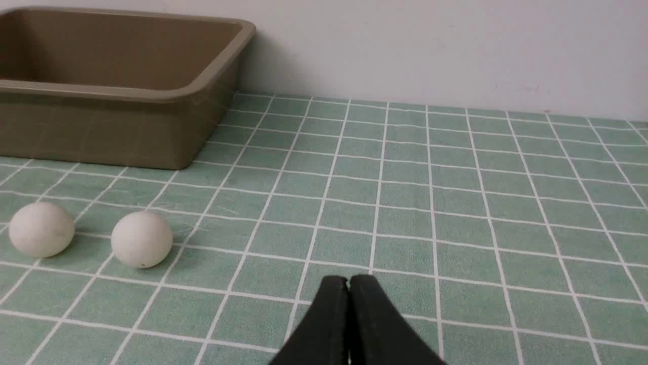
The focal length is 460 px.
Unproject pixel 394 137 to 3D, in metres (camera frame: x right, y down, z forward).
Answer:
(0.068, -0.059, 0.510)

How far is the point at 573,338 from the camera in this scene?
0.296m

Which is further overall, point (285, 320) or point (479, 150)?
point (479, 150)

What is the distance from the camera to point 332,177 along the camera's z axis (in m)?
0.441

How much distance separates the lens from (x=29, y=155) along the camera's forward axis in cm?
44.4

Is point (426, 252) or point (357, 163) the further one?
point (357, 163)

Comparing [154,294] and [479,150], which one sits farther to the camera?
[479,150]

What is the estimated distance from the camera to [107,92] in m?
0.365

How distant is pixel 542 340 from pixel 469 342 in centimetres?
4.8

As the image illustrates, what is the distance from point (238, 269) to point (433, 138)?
276 mm

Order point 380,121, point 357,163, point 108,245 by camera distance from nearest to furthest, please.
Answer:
point 108,245 < point 357,163 < point 380,121

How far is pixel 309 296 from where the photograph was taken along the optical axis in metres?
0.316

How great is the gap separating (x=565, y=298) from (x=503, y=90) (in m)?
0.314

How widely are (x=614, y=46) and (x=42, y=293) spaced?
598 millimetres

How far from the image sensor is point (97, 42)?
1.830ft

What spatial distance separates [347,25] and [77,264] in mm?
379

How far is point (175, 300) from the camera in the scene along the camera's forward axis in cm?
30.9

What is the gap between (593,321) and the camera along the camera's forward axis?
0.308 meters

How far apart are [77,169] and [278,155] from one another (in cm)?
18.9

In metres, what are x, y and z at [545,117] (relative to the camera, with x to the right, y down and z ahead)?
(0.258, -0.089, 0.563)

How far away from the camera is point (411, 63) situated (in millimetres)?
557

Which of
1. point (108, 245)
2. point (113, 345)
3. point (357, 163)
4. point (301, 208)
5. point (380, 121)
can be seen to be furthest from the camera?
point (380, 121)

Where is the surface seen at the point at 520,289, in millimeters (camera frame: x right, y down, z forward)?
(133, 70, 330)
